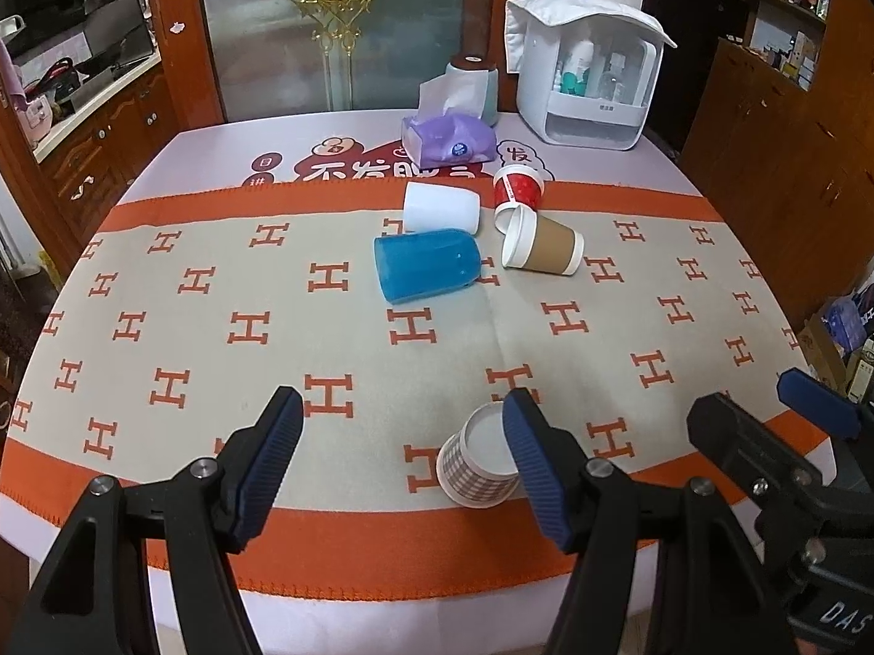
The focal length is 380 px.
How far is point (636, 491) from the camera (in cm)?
6.5
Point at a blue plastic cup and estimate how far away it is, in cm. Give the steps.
Pixel: (422, 263)
Endpoints: (377, 272), (478, 251)
Size in pixels = √((478 − 377)² + (272 − 251)²) = 103 px
True size ≈ 11.2 cm
Depth = focal length × true size / size in pixels = 380 × 11.2 / 103 = 41.3 cm
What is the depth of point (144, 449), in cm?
29.3
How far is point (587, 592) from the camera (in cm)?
4.4
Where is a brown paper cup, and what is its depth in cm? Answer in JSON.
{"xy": [542, 244], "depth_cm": 41.2}
